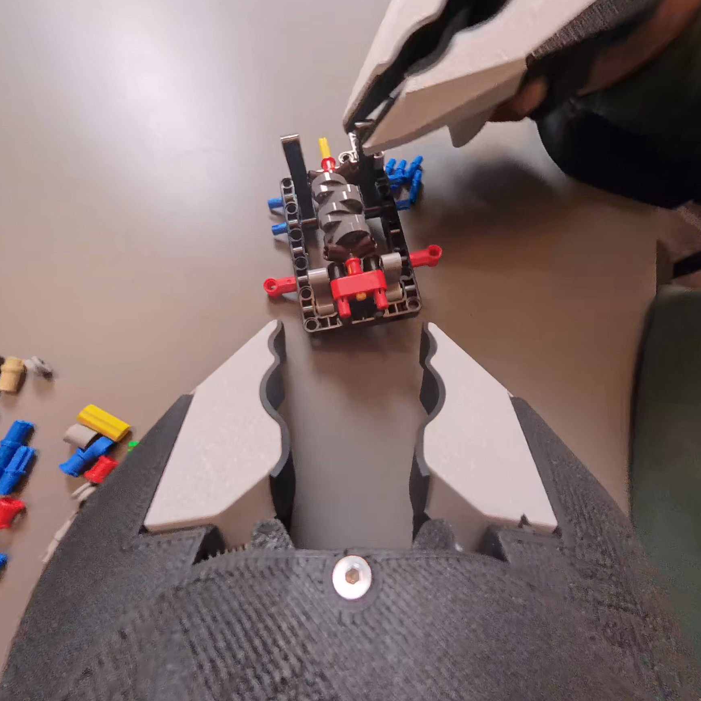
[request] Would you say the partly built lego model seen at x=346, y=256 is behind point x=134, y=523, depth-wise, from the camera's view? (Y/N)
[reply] Y.
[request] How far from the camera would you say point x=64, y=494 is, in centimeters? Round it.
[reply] 12 cm.
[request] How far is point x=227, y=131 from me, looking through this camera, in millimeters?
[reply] Its depth is about 181 mm.
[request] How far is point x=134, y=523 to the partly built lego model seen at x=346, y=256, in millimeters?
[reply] The distance is about 112 mm.
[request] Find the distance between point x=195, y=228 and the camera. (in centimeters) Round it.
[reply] Depth: 16 cm.
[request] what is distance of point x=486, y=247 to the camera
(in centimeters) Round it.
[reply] Somewhere near 22 cm.
